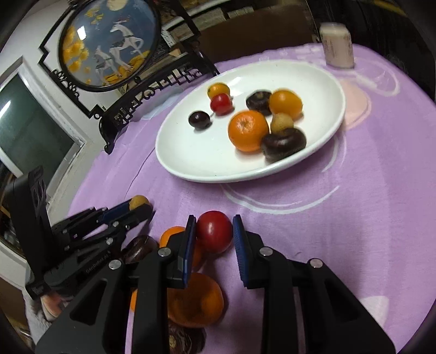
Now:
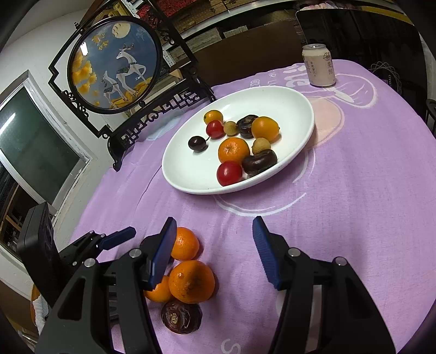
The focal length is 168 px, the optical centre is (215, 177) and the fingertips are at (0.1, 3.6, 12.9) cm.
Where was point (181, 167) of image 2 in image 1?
[179, 148]
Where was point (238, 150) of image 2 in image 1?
[256, 127]
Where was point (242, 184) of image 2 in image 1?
[262, 170]
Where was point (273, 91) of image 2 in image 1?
[288, 66]
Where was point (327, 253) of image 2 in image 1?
[364, 265]
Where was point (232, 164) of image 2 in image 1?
[248, 144]
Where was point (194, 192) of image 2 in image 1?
[195, 180]
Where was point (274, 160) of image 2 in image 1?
[303, 141]
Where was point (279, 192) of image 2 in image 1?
[305, 183]
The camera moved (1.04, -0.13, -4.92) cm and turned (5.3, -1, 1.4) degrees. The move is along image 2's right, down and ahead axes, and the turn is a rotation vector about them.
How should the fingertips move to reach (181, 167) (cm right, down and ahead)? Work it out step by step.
Same point in image 1: (179, 148)
Lens distortion: small
Without the rotation = (179, 148) rotated by (-5.3, 1, -1.4) degrees = (182, 165)
Shift in y = 165 - 167 = -2 px, too small to triangulate
Estimated depth ≈ 27.9 cm
Right of the camera ≈ -5.8 cm
Down from the camera ≈ -1.8 cm
Offset = (right, down, depth) - fingertips = (-5.8, -1.8, 27.9) - (0.1, 3.6, 12.9) = (-5.9, -5.4, 15.0) cm
Between the fingers? no
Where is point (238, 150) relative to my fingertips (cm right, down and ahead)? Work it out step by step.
Same point in image 1: (256, 127)
Lens distortion: small
Without the rotation = (256, 127) rotated by (-5.3, 1, -1.4) degrees = (257, 142)
Shift in x = 257 - 238 = 19 px
Pixels from centre = 257 - 215 = 42 px
Depth = (focal length * move right - pixels from centre * move ahead) / shift = (168 * 1.04 - 42 * (-4.92)) / 19 = (174.72 - (-206.64)) / 19 = 381.36 / 19 = 20.1 cm
Right of the camera = (x - centre x) * depth / focal length = (238 - 215) * 20.1 / 168 = 2.8 cm
Down from the camera = (y - centre y) * depth / focal length = (150 - 177) * 20.1 / 168 = -3.2 cm
Offset = (right, down, depth) - fingertips = (2.8, -3.2, 20.1) - (0.1, 3.6, 12.9) = (2.7, -6.8, 7.2) cm
Between the fingers? no
